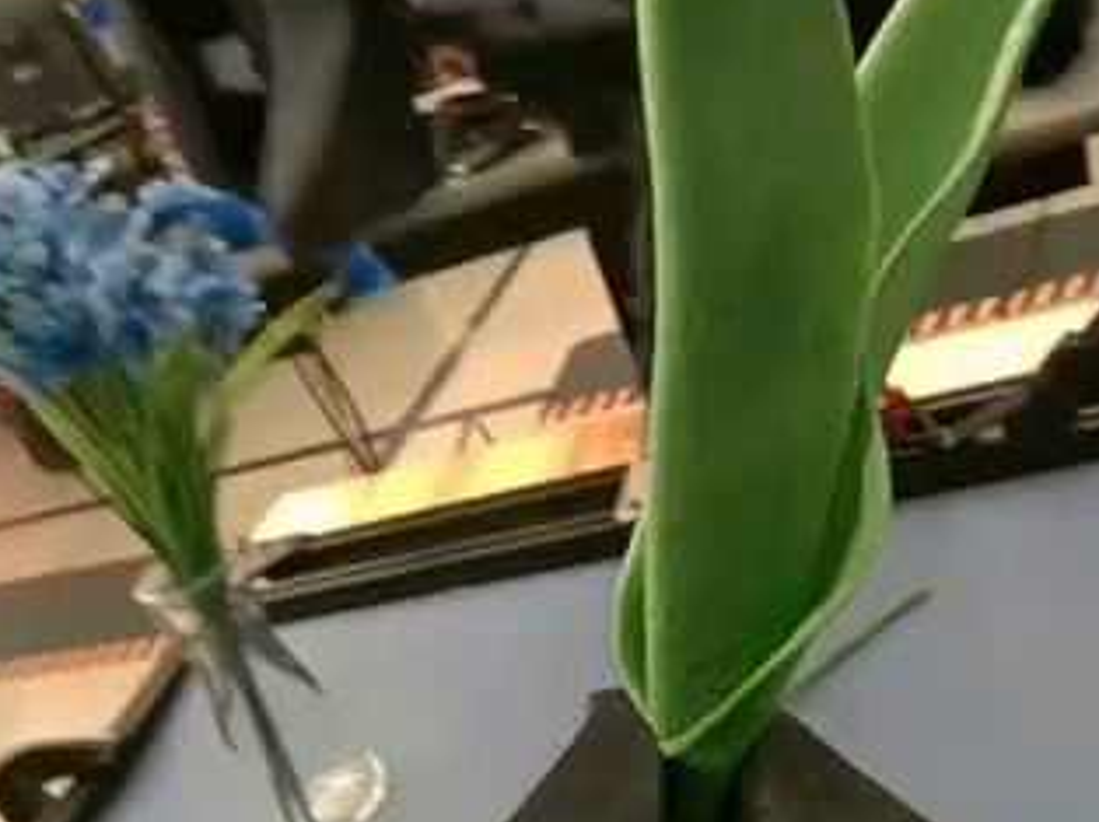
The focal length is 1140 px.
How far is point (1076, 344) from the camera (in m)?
0.547
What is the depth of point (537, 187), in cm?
89.2
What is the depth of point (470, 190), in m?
0.913
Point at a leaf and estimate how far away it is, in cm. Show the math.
Location: (764, 232)
Edge pixels: (661, 331), (860, 337)
Span in pixels = sqrt((860 - 661)^2 + (337 - 331)^2) = 199 px
Actual span ≈ 1.4 cm
Distance = focal length * actual span / span in pixels = 1140 * 1.4 / 199 = 8.0 cm
